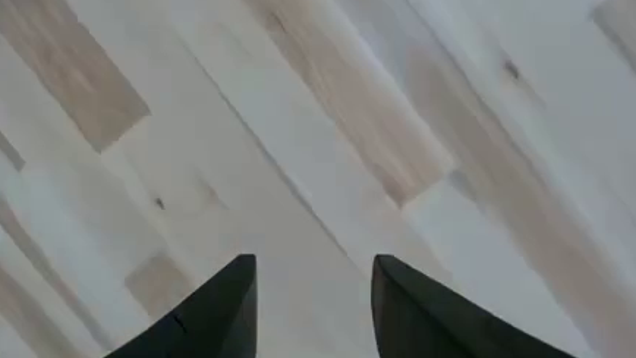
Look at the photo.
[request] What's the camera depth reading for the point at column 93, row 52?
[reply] 0.288 meters
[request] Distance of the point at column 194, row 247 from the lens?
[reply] 0.305 meters
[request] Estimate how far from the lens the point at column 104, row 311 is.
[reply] 0.310 meters
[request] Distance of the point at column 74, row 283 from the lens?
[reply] 0.307 meters
